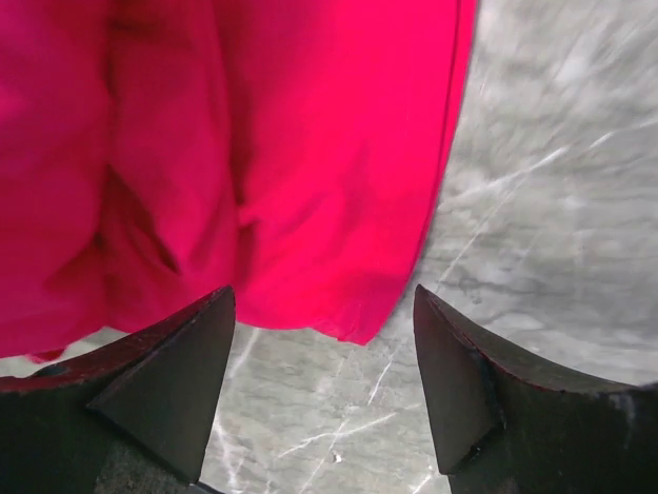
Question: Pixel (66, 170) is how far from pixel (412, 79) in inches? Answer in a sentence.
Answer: That's roughly 5.9 inches.

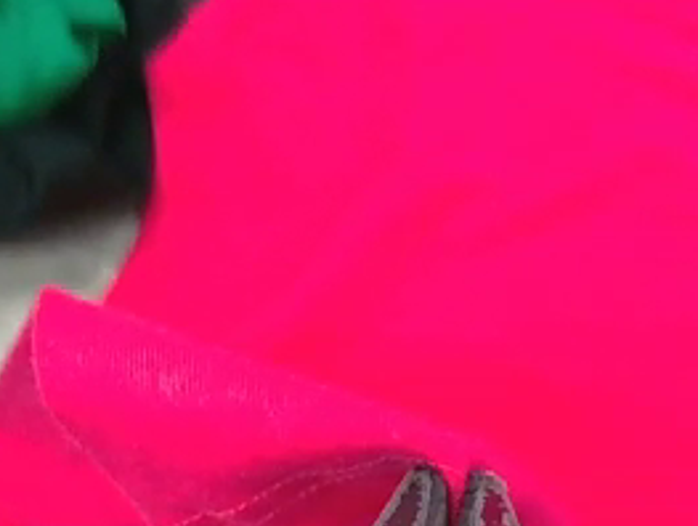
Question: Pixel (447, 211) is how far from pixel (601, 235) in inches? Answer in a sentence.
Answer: That's roughly 2.3 inches.

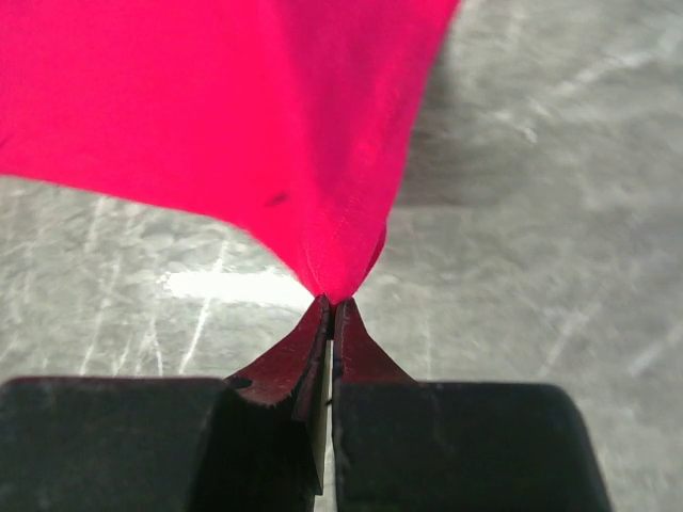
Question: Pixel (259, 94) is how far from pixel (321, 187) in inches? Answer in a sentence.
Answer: That's roughly 2.8 inches.

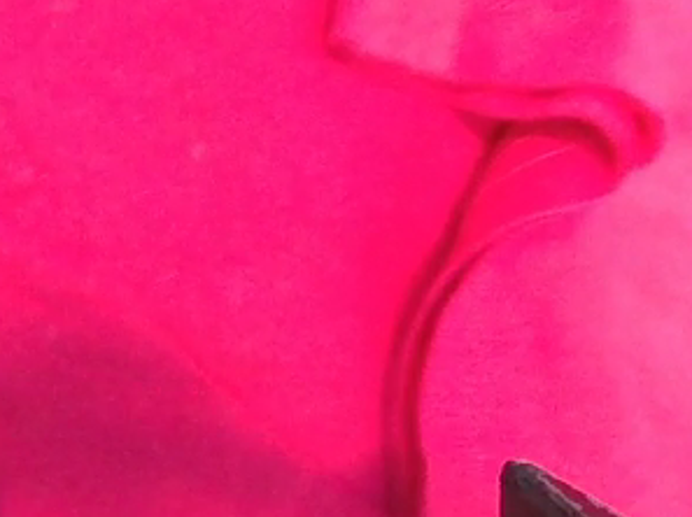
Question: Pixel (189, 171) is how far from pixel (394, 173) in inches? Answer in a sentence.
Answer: That's roughly 1.8 inches.

